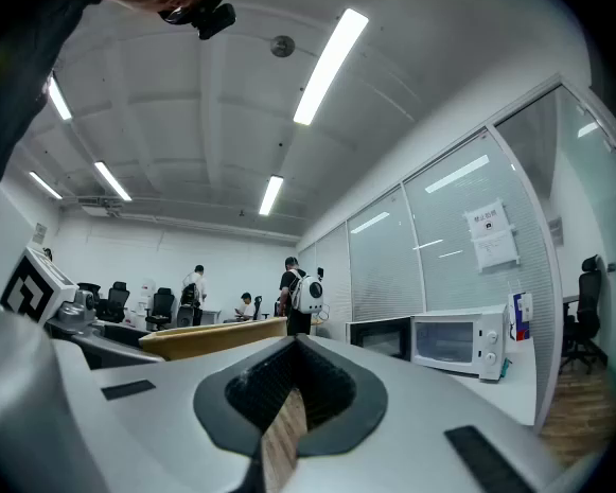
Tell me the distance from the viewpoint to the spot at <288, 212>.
around 172.7 in
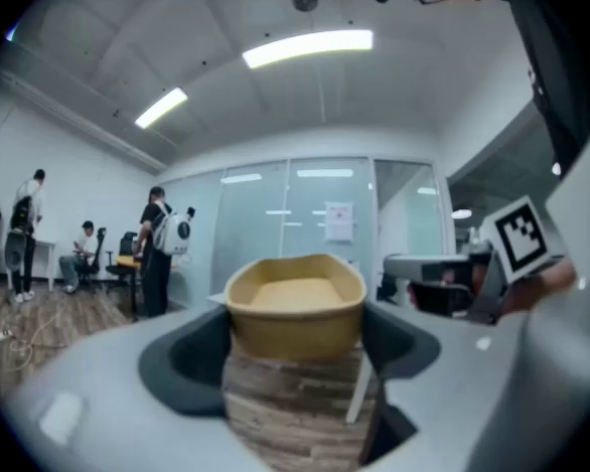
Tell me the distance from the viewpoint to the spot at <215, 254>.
around 79.8 in
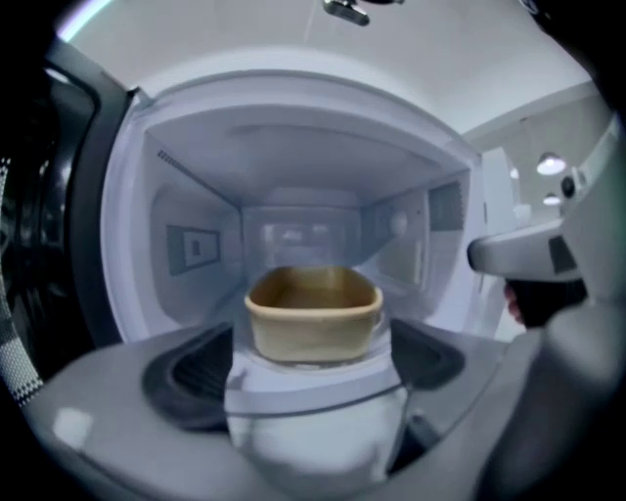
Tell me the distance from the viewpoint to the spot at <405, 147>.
around 3.7 in
